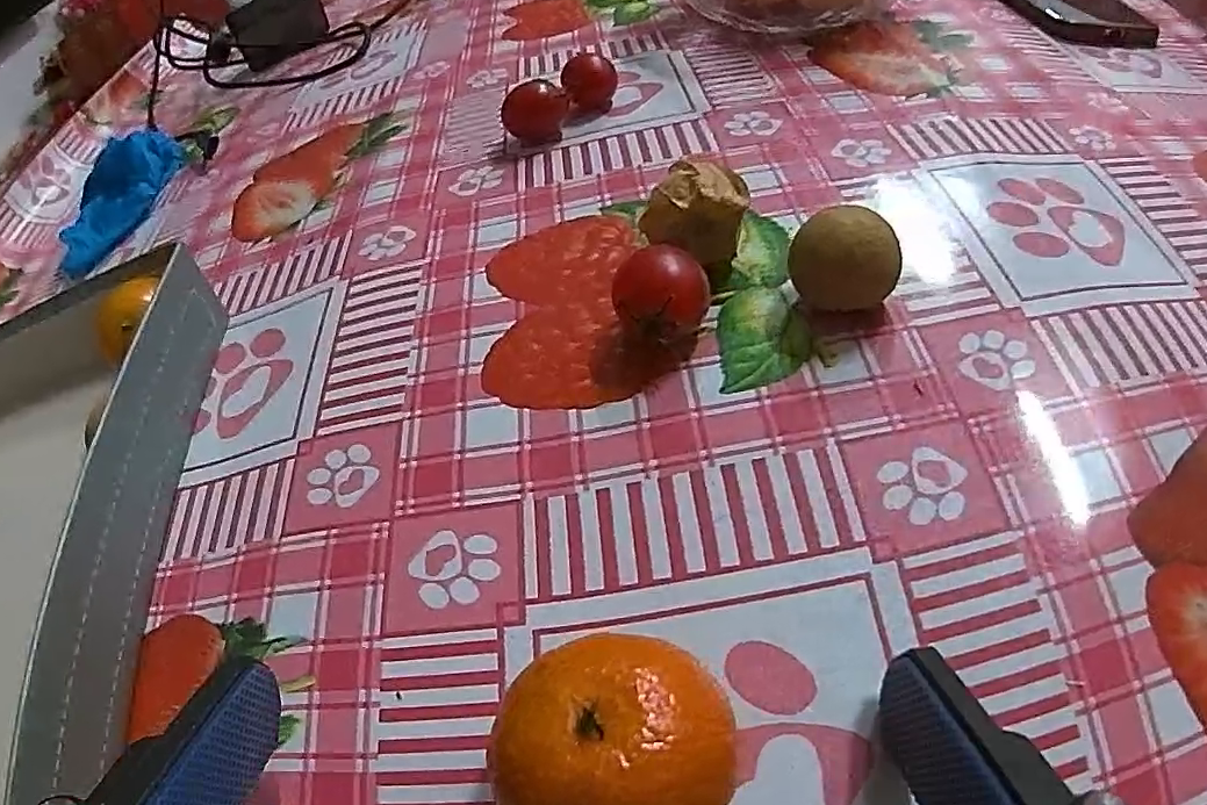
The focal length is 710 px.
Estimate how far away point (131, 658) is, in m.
0.144
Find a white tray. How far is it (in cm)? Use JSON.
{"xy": [128, 455], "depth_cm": 15.8}
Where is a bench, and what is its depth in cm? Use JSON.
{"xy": [1115, 360], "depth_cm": 13.3}
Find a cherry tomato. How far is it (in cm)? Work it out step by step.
Pixel: (659, 288)
Edges: (615, 276), (704, 316)
Span in the image = sqrt((704 - 615)^2 + (316 - 276)^2) = 98 px
Physical span: about 2.2 cm
Distance = focal length * physical span / span in the image = 710 * 2.2 / 98 = 15.9 cm
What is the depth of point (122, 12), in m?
1.596
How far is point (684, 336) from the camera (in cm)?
16.7
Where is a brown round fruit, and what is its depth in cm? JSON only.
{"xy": [845, 257], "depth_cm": 14.7}
